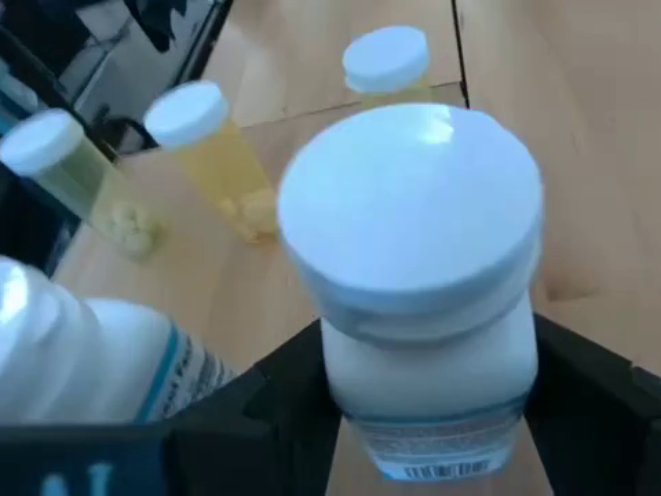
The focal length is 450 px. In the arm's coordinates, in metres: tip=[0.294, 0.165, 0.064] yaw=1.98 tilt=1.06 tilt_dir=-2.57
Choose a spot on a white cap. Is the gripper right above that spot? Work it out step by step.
White cap: pixel (384, 61)
Going straight down, the gripper lands at: (437, 318)
Offset right in the image ~ -0.004 m
Offset up in the image ~ 0.071 m
Image right, in the arm's axes = (cos(yaw), sin(yaw)) = (cos(1.98), sin(1.98)) = (-0.398, 0.917)
Image up, in the arm's axes = (-sin(yaw), cos(yaw)) = (-0.917, -0.398)
Move = offset right * image right + offset up * image up = -0.004 * (-0.398, 0.917) + 0.071 * (-0.917, -0.398) = (-0.064, -0.032) m
Goal = tip + move = (0.294, 0.165) + (-0.064, -0.032) = (0.230, 0.133) m
Length of the move = sqrt((-0.064)**2 + (-0.032)**2) = 0.072 m
Lined up (within 0.02 m)? 0.072 >= 0.02, so no
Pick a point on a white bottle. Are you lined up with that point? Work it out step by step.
White bottle: pixel (416, 281)
Going straight down, the gripper lands at: (437, 318)
Offset right in the image ~ 0.007 m (measured parallel to the ground, though from here the point appears left of the landing spot)
Offset up in the image ~ -0.022 m (measured parallel to the ground, though from here the point appears above the landing spot)
Image right, in the arm's axes = (cos(yaw), sin(yaw)) = (cos(1.98), sin(1.98)) = (-0.398, 0.917)
Image up, in the arm's axes = (-sin(yaw), cos(yaw)) = (-0.917, -0.398)
Move = offset right * image right + offset up * image up = 0.007 * (-0.398, 0.917) + (-0.022) * (-0.917, -0.398) = (0.017, 0.015) m
Goal = tip + move = (0.294, 0.165) + (0.017, 0.015) = (0.311, 0.180) m
Length of the move = sqrt(0.017**2 + 0.015**2) = 0.023 m
Lined up (within 0.02 m)? 0.023 >= 0.02, so no
